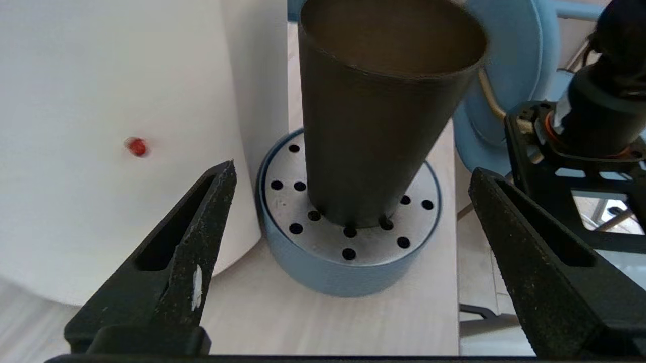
At what distance from the camera does the cup at x=376, y=111 appear?
(A) 6.9 cm
(B) 12.1 cm
(C) 3.9 cm
B
At what distance from the camera does the spot at x=61, y=263 appear?
(A) 3.5 cm
(B) 7.3 cm
(C) 31.7 cm
(D) 15.2 cm
D
At what distance from the camera does the spot at x=348, y=107 appear?
(A) 35.5 cm
(B) 7.4 cm
(C) 21.0 cm
(D) 12.4 cm
D
At what distance from the camera does the spot at x=147, y=222 appear?
(A) 8.2 cm
(B) 14.3 cm
B
At what distance from the camera does the drip tray at x=323, y=275 appear?
(A) 9.1 cm
(B) 19.7 cm
B
